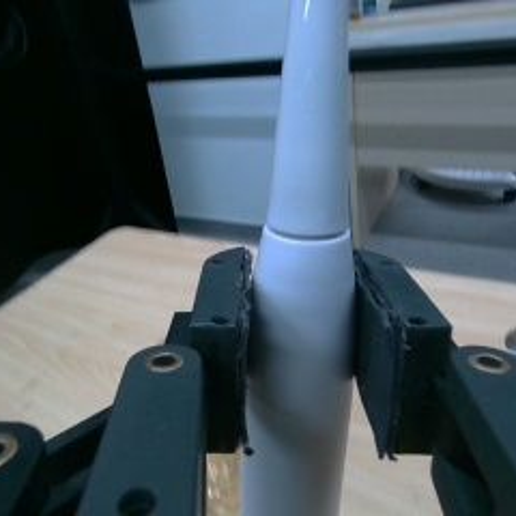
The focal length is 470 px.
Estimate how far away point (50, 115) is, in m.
1.529
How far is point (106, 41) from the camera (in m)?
1.386
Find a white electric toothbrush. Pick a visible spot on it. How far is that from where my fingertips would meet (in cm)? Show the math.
Where the fingertips would meet: pixel (294, 284), depth ≈ 11.2 cm
White electric toothbrush: pixel (299, 349), depth ≈ 9.0 cm
Forward = object depth − fingertip depth = 9.0 − 11.2 = -2.2 cm
Right of the fingertips ≈ -0.1 cm
Down from the fingertips ≈ 1.1 cm
Distance = √(forward² + right² + down²) = √((-2.2)² + (-0.1)² + 1.1²) = 2.5 cm
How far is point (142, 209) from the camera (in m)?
1.677
